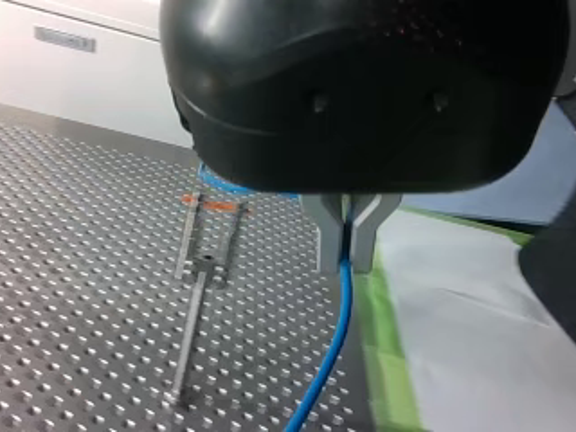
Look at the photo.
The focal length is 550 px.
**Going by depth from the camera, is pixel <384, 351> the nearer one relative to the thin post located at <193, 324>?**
no

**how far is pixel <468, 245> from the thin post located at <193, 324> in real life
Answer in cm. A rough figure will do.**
approximately 53 cm

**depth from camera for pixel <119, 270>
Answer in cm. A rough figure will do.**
approximately 51 cm

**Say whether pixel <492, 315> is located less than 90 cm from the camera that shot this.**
yes

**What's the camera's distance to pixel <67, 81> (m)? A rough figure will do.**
approximately 1.19 m

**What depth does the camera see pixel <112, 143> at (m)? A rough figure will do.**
approximately 0.74 m

